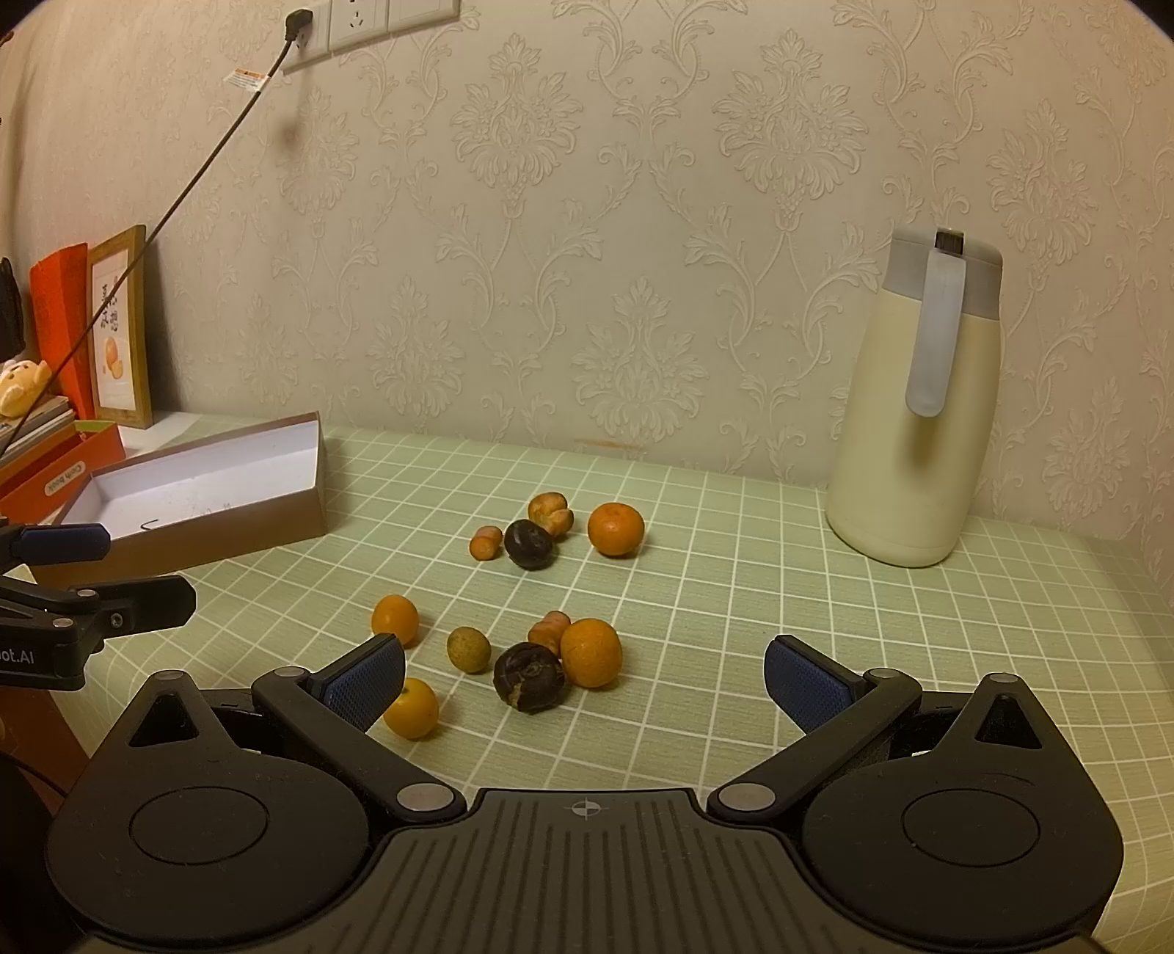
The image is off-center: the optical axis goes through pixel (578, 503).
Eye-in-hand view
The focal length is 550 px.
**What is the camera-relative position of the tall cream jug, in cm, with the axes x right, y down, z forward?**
26.5, -0.4, 37.8

